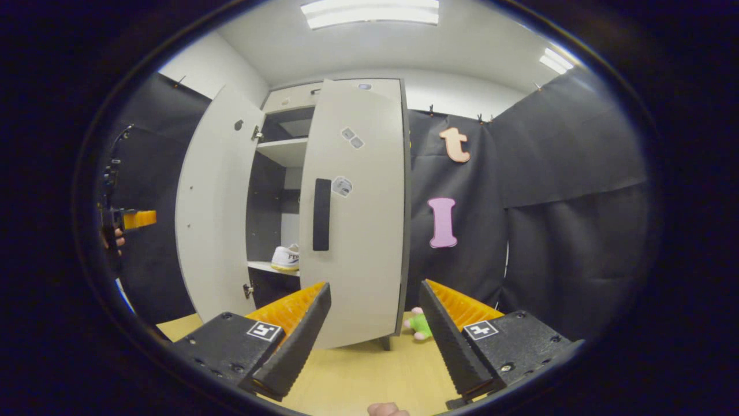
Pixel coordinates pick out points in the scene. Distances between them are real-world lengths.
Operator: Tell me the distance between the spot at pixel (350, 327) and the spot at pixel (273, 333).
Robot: Straight line: 456 millimeters.
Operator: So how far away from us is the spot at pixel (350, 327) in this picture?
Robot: Estimated at 413 millimeters.
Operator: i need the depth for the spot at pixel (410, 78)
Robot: Looks like 1281 millimeters.
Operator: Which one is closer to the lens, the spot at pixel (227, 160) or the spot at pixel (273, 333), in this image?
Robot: Closer: the spot at pixel (273, 333)
